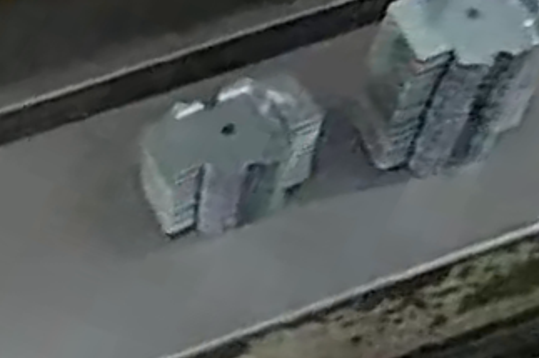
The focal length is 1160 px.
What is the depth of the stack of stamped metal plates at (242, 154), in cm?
64.1
